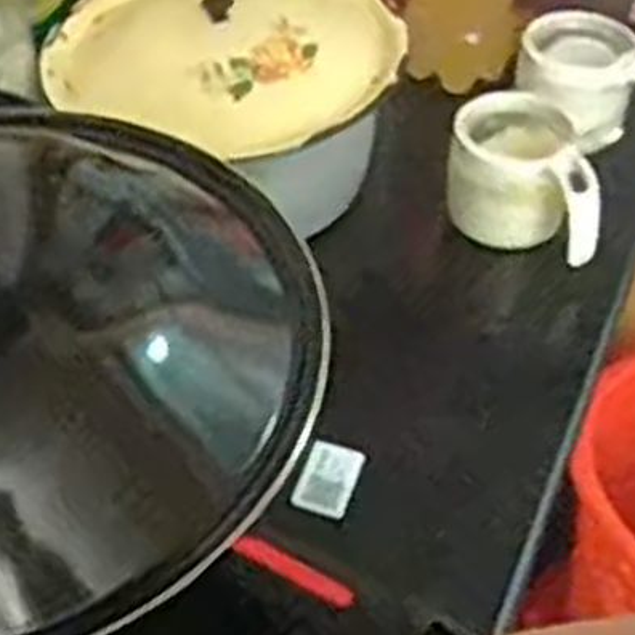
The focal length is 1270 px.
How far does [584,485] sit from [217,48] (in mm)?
455

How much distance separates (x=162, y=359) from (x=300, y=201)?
351mm

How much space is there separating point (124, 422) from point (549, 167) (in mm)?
369

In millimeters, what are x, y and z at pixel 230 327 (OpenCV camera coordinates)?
(-43, 5, 624)

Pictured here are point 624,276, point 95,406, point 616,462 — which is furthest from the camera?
point 616,462

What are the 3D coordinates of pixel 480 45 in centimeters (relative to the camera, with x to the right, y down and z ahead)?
(12.6, -21.1, 99.6)

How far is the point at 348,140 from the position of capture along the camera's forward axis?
0.922m

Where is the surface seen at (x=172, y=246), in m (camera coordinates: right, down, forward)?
(-0.073, -0.036, 0.637)

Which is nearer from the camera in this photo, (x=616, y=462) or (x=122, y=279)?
(x=122, y=279)

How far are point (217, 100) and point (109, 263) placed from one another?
21.5 cm

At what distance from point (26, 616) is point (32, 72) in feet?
1.381

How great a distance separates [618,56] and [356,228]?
230 millimetres

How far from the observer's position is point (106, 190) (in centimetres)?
65.2

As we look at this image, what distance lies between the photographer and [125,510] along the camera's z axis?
621 millimetres

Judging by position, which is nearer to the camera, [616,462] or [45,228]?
[45,228]

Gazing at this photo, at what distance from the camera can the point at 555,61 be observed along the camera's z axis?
0.952 meters

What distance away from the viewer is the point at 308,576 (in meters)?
0.494

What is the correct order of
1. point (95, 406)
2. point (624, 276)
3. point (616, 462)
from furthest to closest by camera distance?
point (616, 462), point (624, 276), point (95, 406)

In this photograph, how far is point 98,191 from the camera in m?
0.651

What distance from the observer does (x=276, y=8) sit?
2.838ft

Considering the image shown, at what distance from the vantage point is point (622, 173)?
36.87 inches

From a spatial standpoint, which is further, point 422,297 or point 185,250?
point 422,297

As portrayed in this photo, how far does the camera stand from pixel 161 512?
62.6cm
